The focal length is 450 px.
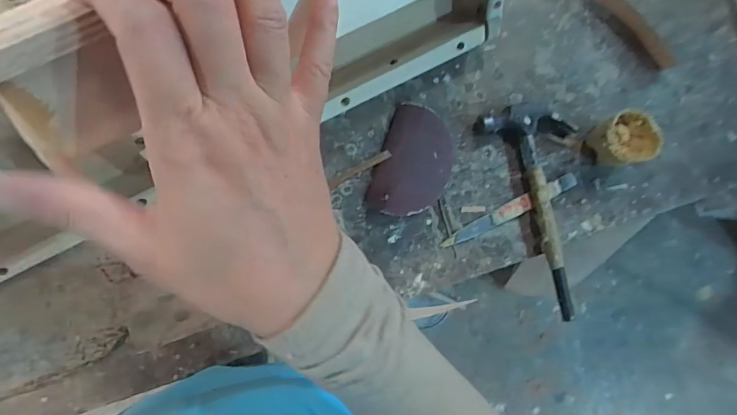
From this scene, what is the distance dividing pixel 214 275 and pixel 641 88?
0.562 m

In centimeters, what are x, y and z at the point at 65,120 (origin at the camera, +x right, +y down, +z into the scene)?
(-11.9, -3.4, 17.7)

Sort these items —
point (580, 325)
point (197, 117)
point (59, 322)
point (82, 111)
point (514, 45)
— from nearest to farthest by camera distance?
point (197, 117), point (82, 111), point (59, 322), point (514, 45), point (580, 325)

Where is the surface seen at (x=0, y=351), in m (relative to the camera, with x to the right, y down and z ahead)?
(-0.354, 0.138, 0.432)

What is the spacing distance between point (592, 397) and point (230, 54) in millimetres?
1639

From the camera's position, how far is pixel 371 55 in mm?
462

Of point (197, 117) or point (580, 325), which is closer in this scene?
point (197, 117)

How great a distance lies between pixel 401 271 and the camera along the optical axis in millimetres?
491

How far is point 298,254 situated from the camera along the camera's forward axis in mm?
174

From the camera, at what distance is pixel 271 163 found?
0.168 metres

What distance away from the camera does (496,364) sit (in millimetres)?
1419

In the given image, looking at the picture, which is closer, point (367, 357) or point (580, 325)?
point (367, 357)

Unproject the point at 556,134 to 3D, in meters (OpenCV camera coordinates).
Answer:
(0.217, -0.084, 0.518)

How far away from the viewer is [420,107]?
0.485 meters

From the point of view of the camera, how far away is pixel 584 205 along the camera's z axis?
522mm

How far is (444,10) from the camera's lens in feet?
1.559

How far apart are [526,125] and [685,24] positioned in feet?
0.836

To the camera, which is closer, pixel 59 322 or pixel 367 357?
pixel 367 357

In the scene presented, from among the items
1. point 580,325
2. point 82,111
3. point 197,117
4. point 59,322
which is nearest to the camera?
point 197,117

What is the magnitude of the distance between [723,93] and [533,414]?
1.176 m

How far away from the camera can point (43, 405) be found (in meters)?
0.443

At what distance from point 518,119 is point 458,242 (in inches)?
5.92

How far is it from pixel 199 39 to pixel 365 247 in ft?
1.185
